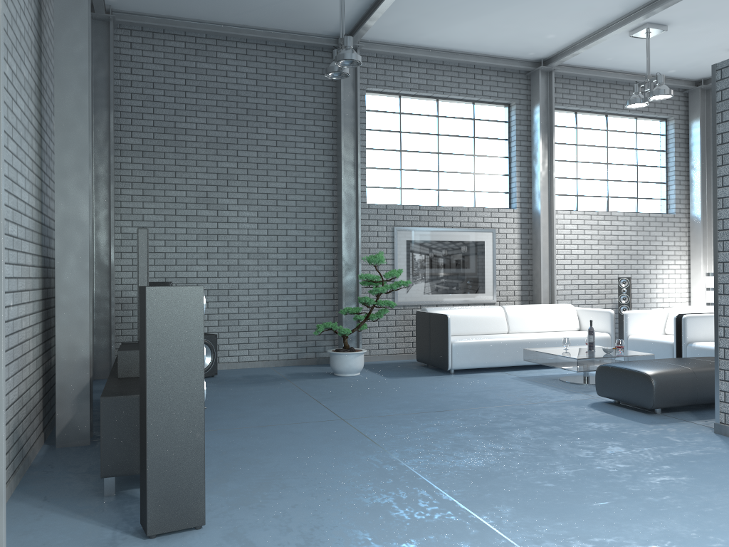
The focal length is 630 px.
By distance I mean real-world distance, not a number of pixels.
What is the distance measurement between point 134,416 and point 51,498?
556mm

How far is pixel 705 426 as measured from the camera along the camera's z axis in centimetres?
446

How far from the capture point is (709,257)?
376 inches

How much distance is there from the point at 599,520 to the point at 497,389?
10.5 feet

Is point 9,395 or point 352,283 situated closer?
point 9,395

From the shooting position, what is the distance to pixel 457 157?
8.68 metres

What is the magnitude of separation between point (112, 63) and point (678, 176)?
809 cm

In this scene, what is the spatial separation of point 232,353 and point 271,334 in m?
0.51

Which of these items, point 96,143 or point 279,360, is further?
point 279,360

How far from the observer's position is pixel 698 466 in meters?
3.53

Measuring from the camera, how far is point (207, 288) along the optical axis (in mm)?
7382

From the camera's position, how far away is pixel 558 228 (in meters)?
8.97

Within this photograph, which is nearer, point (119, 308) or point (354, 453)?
point (354, 453)

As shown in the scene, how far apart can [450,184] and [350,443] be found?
17.2ft

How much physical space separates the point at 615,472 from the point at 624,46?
643 centimetres

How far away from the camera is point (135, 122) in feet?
23.4

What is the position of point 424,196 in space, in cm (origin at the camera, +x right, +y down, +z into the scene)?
(81, -103, 851)

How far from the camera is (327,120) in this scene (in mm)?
7867

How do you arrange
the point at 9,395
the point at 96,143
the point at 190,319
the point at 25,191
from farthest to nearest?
the point at 96,143
the point at 25,191
the point at 9,395
the point at 190,319

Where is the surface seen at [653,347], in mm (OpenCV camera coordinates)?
(3187, 821, 6969)

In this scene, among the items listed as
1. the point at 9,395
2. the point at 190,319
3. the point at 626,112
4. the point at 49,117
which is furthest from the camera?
the point at 626,112

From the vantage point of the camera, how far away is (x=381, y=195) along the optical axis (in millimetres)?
8309

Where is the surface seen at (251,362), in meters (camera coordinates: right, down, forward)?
(-1.35, 1.06, 7.54)
